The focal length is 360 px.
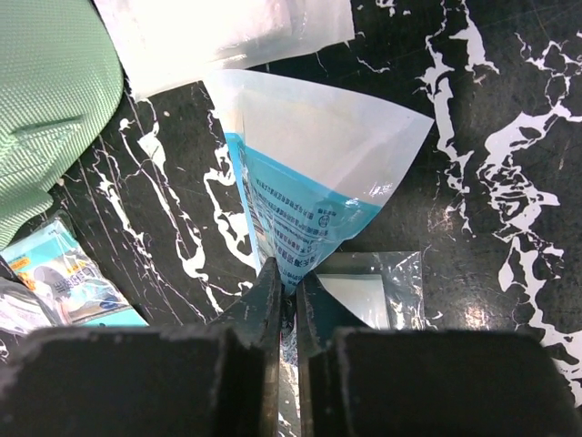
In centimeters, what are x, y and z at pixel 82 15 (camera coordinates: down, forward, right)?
(-9.0, 15.3, -9.2)

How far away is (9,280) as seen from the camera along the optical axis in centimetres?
27.8

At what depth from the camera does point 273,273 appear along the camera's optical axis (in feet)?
0.406

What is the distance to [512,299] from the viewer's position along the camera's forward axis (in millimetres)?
174

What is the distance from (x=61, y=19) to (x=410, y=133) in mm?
146

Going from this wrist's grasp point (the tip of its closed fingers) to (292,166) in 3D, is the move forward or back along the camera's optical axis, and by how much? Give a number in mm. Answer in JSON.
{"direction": "back", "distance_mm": 29}

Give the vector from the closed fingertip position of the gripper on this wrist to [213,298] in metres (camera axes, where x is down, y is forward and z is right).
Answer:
(0.030, 0.085, -0.052)

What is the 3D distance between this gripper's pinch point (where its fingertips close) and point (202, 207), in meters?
0.078

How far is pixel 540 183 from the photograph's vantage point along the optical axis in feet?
0.483

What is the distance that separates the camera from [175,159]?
0.193 metres

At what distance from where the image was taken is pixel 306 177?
0.391 ft

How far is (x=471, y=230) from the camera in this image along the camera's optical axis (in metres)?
0.164

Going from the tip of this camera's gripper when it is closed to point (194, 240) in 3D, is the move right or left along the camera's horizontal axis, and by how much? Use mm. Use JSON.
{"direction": "left", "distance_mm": 59}

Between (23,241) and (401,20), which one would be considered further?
(23,241)

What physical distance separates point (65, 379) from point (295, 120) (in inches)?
3.94

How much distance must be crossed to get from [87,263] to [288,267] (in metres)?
0.184

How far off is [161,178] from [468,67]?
0.161 m

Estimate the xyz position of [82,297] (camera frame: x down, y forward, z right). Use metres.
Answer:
(0.054, 0.256, -0.154)

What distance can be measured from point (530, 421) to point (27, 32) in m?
0.176

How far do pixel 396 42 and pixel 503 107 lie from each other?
0.049 meters

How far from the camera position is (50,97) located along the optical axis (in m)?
0.142

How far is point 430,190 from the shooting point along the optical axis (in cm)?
16.1

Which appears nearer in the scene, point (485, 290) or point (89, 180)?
point (485, 290)

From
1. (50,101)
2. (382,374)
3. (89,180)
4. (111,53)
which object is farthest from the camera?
(89,180)

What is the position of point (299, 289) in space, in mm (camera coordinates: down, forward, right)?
(22, 117, 2)

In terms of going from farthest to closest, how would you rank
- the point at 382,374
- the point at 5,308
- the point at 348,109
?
the point at 5,308 > the point at 348,109 > the point at 382,374

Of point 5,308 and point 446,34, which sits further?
point 5,308
